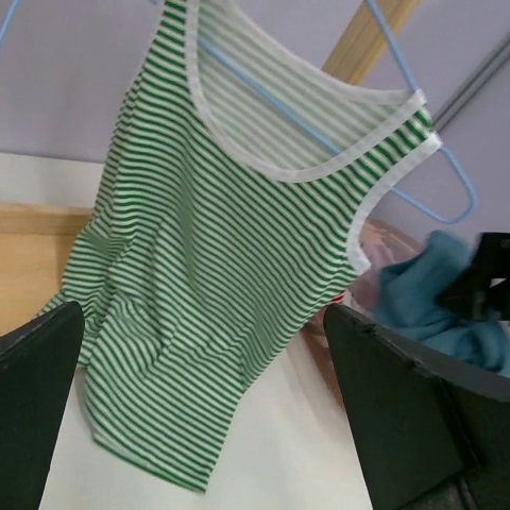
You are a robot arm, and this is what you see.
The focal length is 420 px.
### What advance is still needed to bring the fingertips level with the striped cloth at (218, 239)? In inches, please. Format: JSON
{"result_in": 10.0}

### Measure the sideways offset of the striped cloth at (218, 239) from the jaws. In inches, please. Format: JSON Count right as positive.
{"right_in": 0.3}

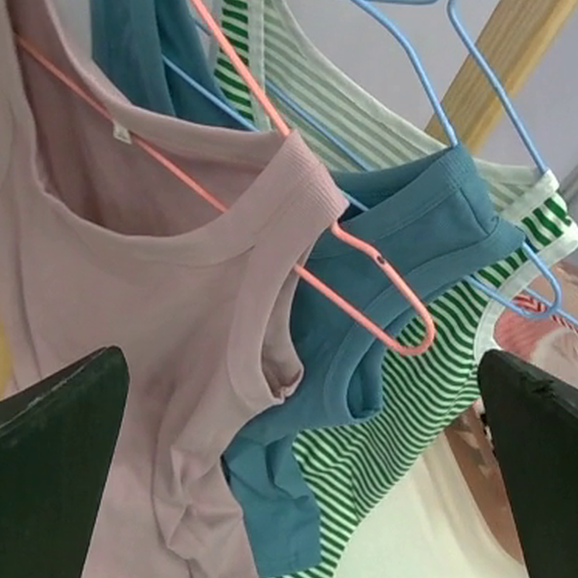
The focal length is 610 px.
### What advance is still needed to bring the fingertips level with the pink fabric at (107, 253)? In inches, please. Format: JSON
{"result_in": 7.6}

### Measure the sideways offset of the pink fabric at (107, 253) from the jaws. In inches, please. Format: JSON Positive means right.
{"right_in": -5.4}

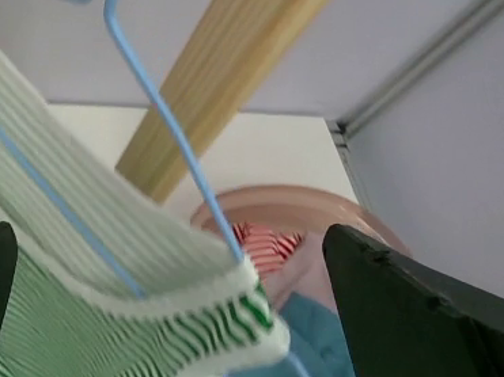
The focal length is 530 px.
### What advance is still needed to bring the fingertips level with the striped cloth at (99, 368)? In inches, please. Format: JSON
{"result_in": 1.8}

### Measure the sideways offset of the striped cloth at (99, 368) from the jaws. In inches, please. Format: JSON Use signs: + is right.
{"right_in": -2.0}

